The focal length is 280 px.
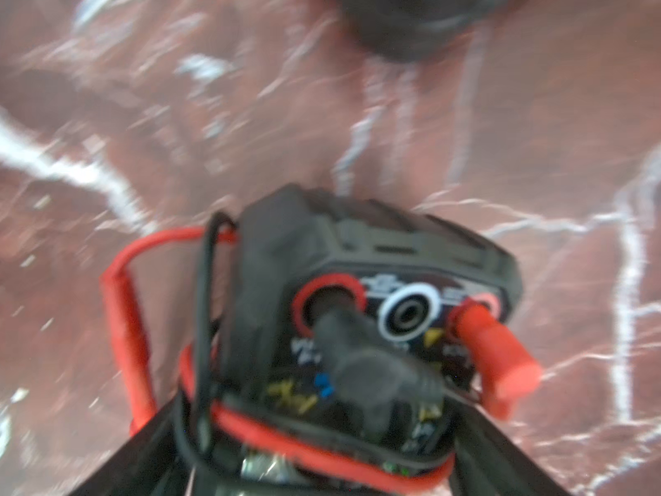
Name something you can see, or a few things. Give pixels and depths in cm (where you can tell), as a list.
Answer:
- black plastic multimeter [355, 266]
- red marble tabletop [54, 128]: 9.5 cm

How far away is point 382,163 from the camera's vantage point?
0.097 metres

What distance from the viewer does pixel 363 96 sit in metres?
0.093

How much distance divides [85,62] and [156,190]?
46 millimetres

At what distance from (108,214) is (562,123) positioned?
0.162m

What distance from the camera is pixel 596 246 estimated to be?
0.335ft

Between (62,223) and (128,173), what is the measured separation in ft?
0.112

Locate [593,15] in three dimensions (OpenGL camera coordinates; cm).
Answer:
(8.0, 6.6, -8.9)

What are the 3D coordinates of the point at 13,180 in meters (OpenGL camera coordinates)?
(-0.121, 0.024, -0.099)

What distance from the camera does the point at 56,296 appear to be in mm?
107

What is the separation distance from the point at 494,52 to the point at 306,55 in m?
0.060

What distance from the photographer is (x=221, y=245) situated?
0.338 feet

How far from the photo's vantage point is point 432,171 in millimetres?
97

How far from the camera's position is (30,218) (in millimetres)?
101

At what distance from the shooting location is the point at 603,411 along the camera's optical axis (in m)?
0.115
